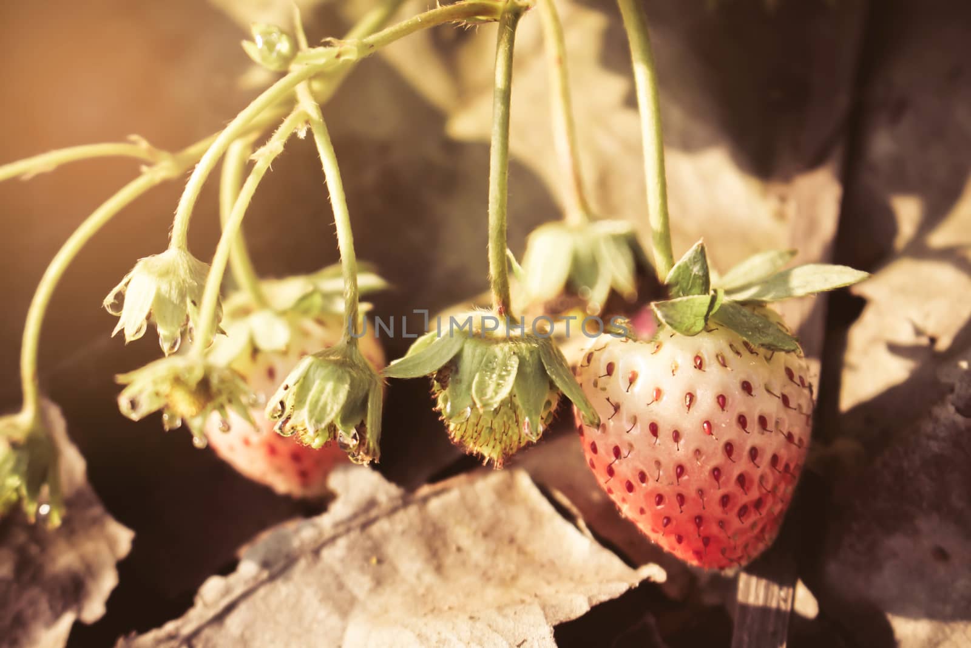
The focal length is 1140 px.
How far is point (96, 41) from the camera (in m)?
0.169
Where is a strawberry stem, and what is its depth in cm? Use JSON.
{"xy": [73, 251], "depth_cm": 14.0}
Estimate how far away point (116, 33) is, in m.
0.170
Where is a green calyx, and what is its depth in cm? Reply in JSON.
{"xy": [744, 296], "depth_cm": 13.0}
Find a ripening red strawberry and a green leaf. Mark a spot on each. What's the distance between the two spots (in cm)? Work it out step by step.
Ripening red strawberry: pixel (699, 438), depth ~ 12.7 cm
Green leaf: pixel (799, 283), depth ~ 12.8 cm
Gap in the image plane ~ 2.1 cm
Depth gap = 12.8 - 12.7 = 0.1 cm
Total distance = sqrt(gap in the image plane**2 + depth gap**2) = sqrt(2.1**2 + 0.1**2) = 2.1 cm
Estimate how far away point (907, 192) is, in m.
0.157
